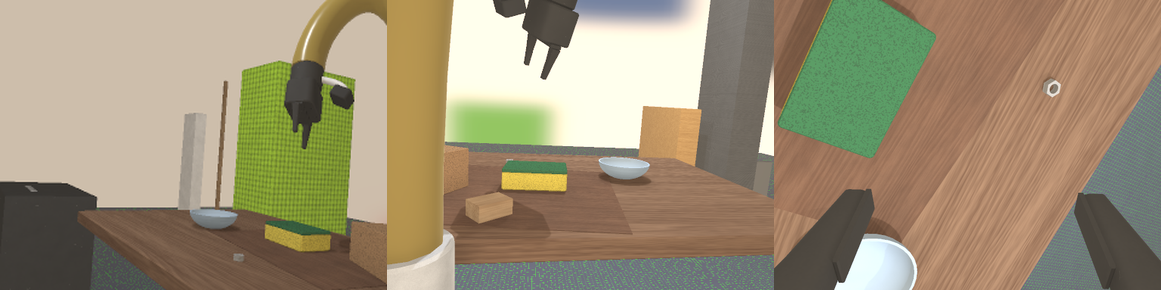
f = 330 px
Estimate depth: the bowl at (880, 266).

around 36.1 centimetres

Pixel (1131, 141) — depth?

around 137.3 centimetres

Camera distance of the sponge at (856, 75)?

around 23.8 centimetres

Estimate how far from the lens pixel (1069, 176) is.

around 42.1 centimetres

What's the distance from my viewpoint to the nut at (1054, 90)?

around 35.1 centimetres

Pixel (1028, 36) closer than 17 centimetres to the lens?

no

Can you see whether pixel (844, 111) or pixel (992, 117) is farther from the camera?

pixel (992, 117)

Give the depth of pixel (925, 93) relative to the camera.

around 30.3 centimetres

